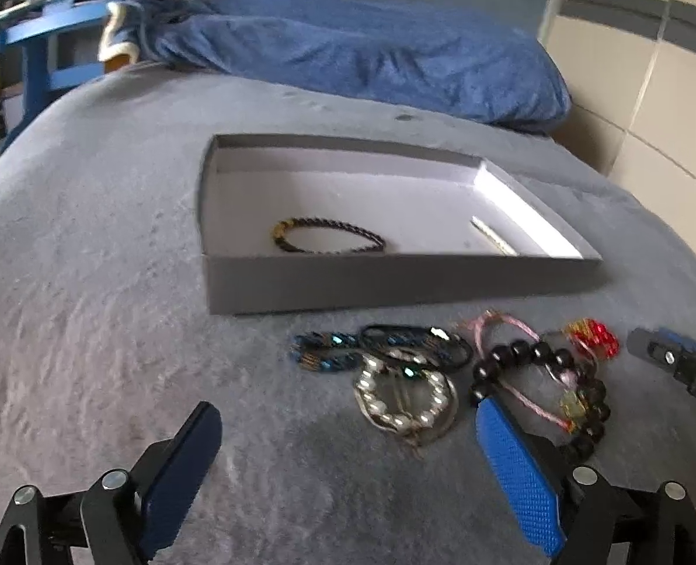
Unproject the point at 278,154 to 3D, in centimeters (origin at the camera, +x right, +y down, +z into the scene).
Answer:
(-6.3, -11.7, 30.8)

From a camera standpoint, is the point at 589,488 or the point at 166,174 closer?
the point at 589,488

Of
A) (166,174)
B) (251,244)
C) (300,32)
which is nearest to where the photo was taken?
(251,244)

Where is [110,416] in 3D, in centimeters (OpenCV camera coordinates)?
(-9.7, 5.3, 11.6)

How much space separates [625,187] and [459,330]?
1582 mm

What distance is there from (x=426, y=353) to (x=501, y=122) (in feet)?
3.233

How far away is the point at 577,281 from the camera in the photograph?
246 mm

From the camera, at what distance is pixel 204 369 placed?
0.146 m

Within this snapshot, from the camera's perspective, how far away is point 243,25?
0.767m

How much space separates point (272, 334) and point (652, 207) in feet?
5.226

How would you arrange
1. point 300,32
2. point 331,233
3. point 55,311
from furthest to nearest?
1. point 300,32
2. point 331,233
3. point 55,311

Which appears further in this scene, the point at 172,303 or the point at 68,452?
the point at 172,303

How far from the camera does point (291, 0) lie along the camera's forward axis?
90.5cm

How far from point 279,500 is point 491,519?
83mm

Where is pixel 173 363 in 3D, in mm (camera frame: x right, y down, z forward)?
(-78, 35, 144)

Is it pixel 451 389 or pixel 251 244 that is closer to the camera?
pixel 451 389

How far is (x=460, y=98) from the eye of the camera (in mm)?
899

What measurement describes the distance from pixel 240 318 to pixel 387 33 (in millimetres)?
1080

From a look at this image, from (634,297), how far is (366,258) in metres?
0.315

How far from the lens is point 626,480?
12.5cm

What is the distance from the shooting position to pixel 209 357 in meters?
0.152

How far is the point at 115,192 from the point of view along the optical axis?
0.811ft

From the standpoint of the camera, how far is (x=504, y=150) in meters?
0.660
